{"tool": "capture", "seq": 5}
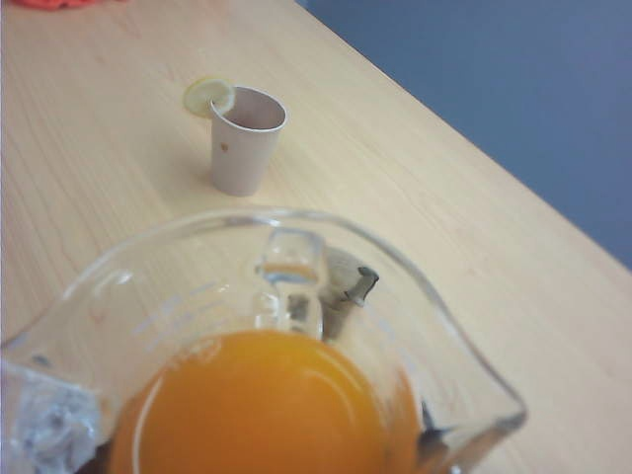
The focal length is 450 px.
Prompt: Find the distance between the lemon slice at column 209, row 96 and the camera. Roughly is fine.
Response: 0.42 m.

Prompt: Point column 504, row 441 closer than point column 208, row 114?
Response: Yes.

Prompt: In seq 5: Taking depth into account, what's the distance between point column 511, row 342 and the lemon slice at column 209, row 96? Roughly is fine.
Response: Straight line: 0.38 m.

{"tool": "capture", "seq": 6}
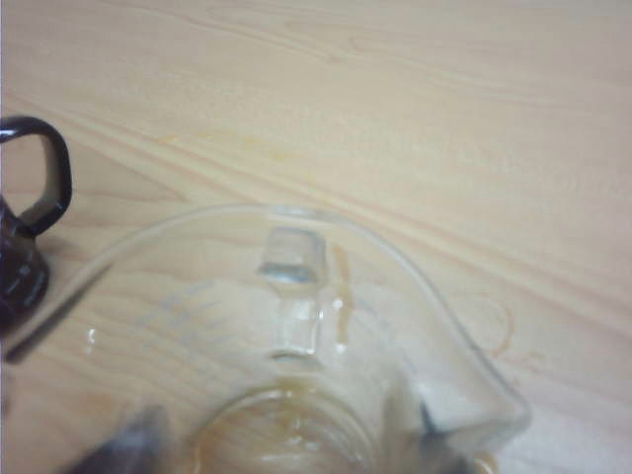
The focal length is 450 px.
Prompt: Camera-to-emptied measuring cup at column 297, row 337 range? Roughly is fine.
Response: About 0.13 m.

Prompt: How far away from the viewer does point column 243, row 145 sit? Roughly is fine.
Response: I'd say 0.20 m.

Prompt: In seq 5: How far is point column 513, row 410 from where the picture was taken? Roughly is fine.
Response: I'd say 0.39 m.

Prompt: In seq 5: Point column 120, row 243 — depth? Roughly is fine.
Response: Depth: 0.40 m.

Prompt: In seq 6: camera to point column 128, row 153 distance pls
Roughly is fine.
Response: Somewhere near 0.20 m.

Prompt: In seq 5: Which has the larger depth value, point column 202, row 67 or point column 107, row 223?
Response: I think point column 202, row 67.

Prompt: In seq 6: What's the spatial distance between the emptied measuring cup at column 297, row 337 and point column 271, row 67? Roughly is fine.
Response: It's about 0.18 m.

